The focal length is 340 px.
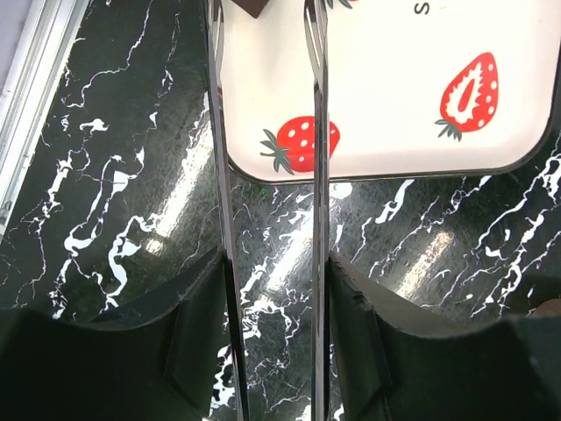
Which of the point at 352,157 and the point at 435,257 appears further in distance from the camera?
the point at 435,257

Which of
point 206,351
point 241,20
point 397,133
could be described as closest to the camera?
point 206,351

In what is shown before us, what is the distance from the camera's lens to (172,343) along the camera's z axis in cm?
7.2

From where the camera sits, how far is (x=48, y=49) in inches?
10.20

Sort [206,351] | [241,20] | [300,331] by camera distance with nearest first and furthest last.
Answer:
[206,351]
[241,20]
[300,331]

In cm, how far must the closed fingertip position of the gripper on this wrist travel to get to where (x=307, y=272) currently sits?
17.4

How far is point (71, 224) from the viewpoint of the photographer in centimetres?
30.1

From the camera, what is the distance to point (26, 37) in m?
0.254

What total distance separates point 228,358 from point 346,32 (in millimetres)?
314

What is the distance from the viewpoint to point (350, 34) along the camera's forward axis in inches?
10.09

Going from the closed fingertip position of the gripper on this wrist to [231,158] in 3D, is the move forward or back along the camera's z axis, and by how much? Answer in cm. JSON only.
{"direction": "forward", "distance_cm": 12.0}

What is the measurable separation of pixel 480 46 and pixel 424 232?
0.155 m

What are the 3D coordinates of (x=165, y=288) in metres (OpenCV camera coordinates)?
(-0.033, 0.021, 0.095)

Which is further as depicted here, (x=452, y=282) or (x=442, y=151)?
(x=452, y=282)

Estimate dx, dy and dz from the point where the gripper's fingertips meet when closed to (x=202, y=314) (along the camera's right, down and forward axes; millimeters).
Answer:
(-21, 10, -51)

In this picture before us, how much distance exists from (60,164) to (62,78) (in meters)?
0.069

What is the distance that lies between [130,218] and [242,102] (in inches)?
5.59

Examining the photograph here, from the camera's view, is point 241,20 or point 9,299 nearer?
point 241,20

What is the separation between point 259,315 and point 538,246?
0.269 m

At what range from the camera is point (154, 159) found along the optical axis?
0.937ft

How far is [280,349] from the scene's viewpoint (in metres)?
0.343

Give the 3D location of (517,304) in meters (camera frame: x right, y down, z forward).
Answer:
(0.231, 0.089, 0.330)

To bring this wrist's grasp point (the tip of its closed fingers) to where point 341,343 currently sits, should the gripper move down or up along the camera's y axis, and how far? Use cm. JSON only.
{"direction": "down", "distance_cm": 2.4}

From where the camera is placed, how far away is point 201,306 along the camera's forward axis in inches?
3.79

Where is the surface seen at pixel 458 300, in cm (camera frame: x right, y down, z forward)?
(17.1, 8.4, 32.8)

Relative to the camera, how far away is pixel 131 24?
0.256 metres

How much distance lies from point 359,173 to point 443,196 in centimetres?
8.4
